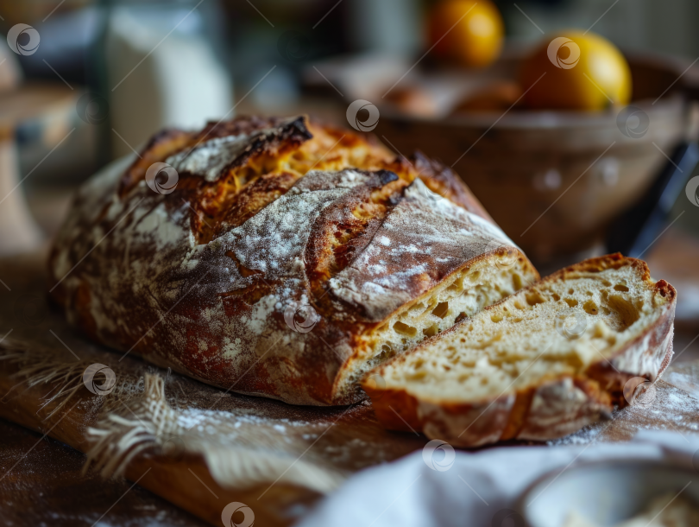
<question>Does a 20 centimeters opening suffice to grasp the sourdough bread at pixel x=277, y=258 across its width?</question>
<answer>Yes.</answer>
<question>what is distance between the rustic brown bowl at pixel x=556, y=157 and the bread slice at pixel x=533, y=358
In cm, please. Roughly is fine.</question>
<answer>20 centimeters.</answer>
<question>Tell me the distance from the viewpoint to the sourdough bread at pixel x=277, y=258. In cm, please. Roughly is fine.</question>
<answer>45 centimeters.</answer>
